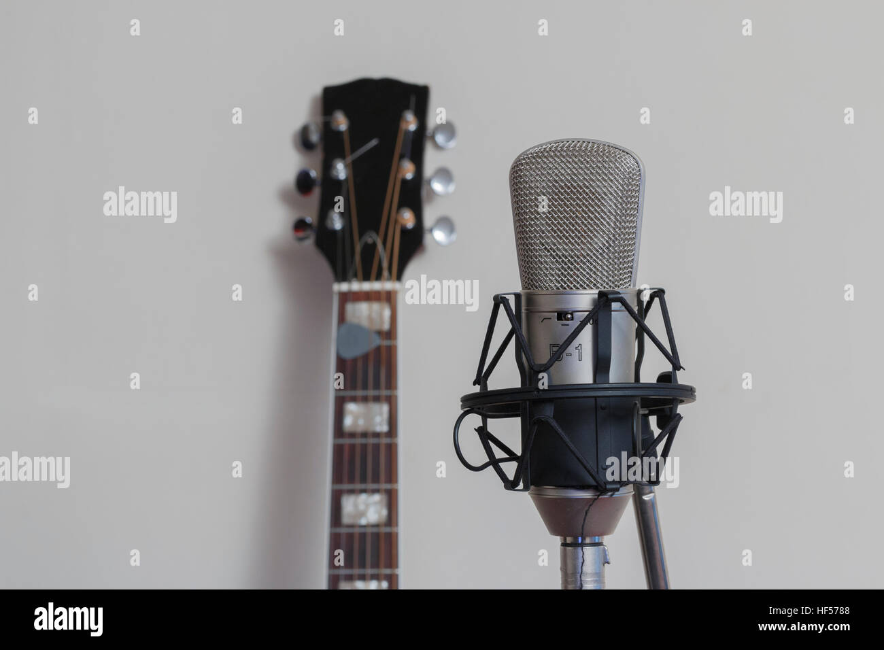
Say whether the microphone stand at pixel <650, 536> sits closer to the lens than the fretboard at pixel <364, 438> does. Answer in JSON. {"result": true}
Let me know the depth of the guitar headstock at pixel <372, 178>. Measure in inches. Answer in JSON. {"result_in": 38.1}
Which is at a greater distance from the camera, the spot at <302, 491> or the studio microphone at pixel <582, 358>? Answer in JSON. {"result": "spot at <302, 491>"}
